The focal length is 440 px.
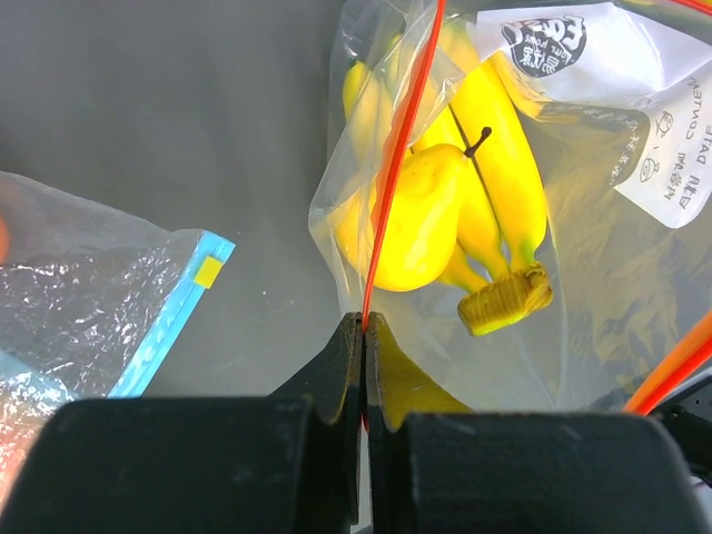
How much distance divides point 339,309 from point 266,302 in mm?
56

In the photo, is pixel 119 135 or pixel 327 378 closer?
pixel 327 378

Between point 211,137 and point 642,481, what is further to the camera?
point 211,137

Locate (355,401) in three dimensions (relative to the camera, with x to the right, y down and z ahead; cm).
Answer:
(-0.1, 2.5, 8.3)

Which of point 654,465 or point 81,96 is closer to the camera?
point 654,465

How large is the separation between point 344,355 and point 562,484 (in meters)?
0.07

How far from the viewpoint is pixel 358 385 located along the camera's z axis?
88 mm

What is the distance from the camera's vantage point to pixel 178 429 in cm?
3.3

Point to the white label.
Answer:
[668, 156]

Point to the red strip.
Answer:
(403, 145)

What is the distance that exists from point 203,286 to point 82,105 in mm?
138

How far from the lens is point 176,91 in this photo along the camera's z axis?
26.6cm

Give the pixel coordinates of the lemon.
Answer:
(417, 217)

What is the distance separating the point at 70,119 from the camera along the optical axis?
0.814 ft

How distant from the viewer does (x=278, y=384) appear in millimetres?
321

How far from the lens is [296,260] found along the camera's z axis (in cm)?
31.2

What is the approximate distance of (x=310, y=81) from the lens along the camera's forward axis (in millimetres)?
296

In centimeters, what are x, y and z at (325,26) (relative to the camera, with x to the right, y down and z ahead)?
(-2.5, -16.5, 29.4)

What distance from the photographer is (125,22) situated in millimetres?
251

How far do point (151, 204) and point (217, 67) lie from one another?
96 mm
